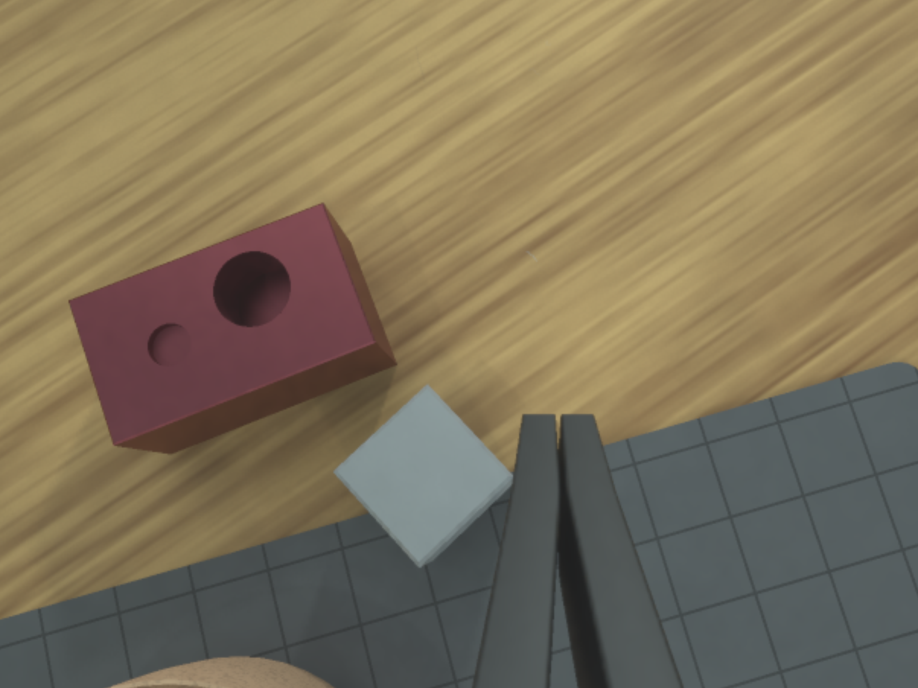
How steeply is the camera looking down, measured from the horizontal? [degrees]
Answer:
79°
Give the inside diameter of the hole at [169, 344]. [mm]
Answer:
12 mm
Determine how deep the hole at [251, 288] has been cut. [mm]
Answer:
22 mm
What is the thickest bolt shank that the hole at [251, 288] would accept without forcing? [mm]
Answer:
21 mm
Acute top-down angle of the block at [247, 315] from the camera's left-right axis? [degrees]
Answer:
21°
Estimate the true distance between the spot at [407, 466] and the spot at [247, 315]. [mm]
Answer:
71 mm
